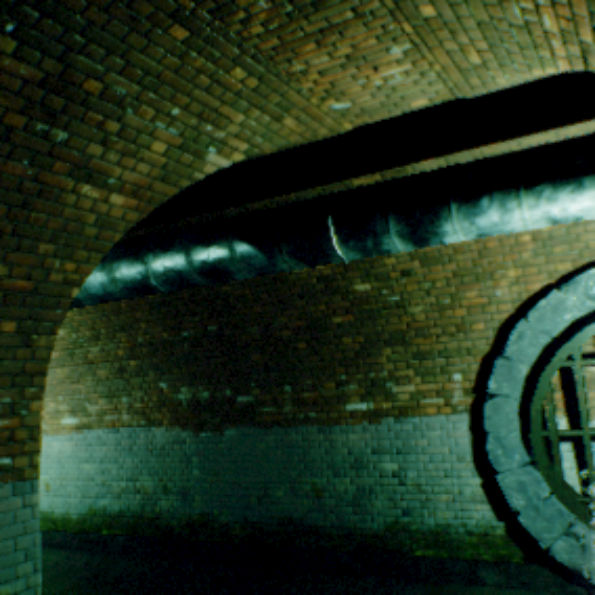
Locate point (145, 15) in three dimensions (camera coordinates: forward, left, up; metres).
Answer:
(3.64, 0.82, 1.47)

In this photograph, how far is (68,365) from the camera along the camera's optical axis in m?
10.4

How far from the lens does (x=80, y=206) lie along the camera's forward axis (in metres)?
4.50

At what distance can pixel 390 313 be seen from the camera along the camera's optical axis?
8.00 metres

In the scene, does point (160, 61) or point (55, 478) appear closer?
point (160, 61)

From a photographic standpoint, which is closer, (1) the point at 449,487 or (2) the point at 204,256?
(2) the point at 204,256

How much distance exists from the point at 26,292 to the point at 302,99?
2.36 m

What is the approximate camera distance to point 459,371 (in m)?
7.77

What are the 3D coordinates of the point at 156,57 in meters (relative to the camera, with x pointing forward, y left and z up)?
(3.96, 0.83, 1.37)

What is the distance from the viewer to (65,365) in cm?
1044

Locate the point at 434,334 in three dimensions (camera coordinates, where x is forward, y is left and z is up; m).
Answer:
(7.86, -1.55, -0.45)

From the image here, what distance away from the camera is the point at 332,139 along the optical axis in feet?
19.1

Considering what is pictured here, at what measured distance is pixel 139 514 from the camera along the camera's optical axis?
32.0 ft

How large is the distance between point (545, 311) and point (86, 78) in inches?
201

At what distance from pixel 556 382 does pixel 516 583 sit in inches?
87.4

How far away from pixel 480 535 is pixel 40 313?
552cm

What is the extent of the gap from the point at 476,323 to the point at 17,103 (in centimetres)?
546

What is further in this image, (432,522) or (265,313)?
(265,313)

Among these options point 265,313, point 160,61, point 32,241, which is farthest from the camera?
point 265,313

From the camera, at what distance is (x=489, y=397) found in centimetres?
739

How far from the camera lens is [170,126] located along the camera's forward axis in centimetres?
457

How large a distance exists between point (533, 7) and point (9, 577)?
4538 millimetres

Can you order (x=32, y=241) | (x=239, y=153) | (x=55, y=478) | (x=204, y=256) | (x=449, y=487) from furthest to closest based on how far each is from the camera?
(x=55, y=478) → (x=449, y=487) → (x=204, y=256) → (x=239, y=153) → (x=32, y=241)
